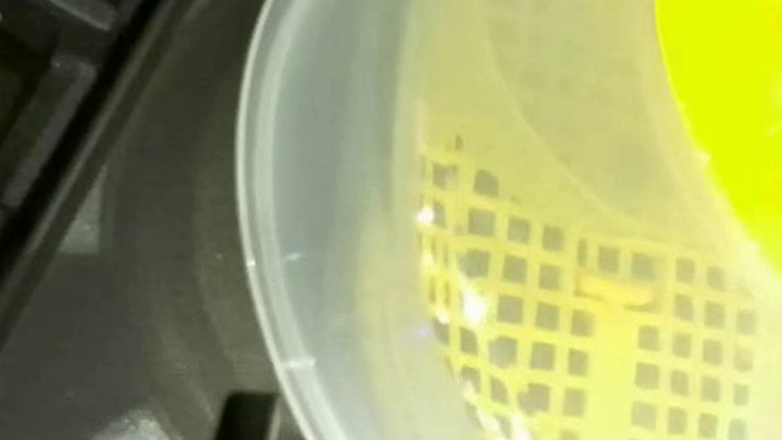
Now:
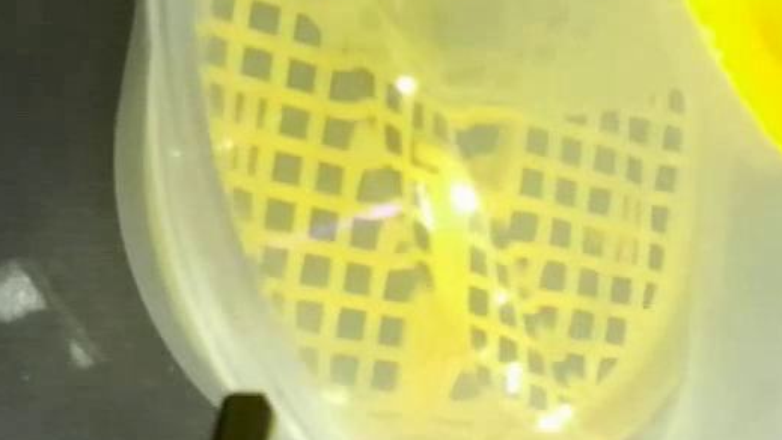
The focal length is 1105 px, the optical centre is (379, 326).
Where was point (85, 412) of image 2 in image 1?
hidden
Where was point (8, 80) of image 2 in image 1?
hidden
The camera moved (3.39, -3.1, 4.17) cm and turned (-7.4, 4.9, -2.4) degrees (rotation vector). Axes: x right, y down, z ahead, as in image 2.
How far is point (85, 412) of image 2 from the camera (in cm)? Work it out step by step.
In image 1: hidden, so can't triangulate
Depth by eye: about 25.2 cm
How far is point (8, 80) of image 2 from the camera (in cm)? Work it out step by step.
In image 1: hidden, so can't triangulate
Depth by eye: about 24.4 cm
